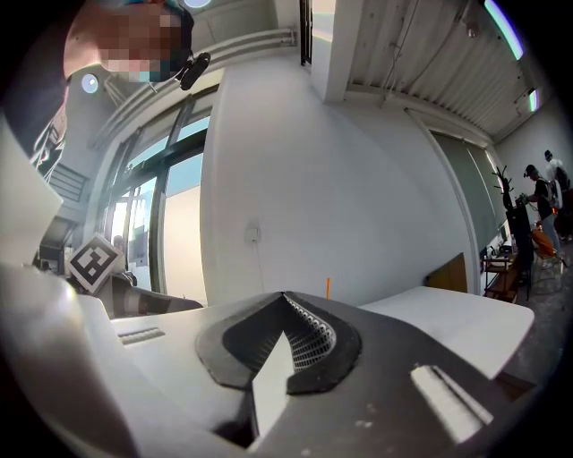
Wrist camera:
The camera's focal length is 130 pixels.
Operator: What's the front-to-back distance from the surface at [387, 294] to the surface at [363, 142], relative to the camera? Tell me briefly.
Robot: It's 21.3 centimetres deeper.
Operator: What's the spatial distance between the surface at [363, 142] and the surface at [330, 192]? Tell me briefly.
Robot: Around 56.2 centimetres, point to point.
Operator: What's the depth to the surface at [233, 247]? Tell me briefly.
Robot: Somewhere near 82.1 centimetres.
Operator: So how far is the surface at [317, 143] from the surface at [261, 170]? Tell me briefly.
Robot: Roughly 46.7 centimetres in a straight line.
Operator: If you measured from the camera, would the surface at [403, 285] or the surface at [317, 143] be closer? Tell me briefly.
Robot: the surface at [403, 285]
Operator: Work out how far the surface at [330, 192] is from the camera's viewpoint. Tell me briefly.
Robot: Roughly 83.1 centimetres from the viewpoint.
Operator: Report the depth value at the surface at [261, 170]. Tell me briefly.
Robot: The depth is 90.4 centimetres.
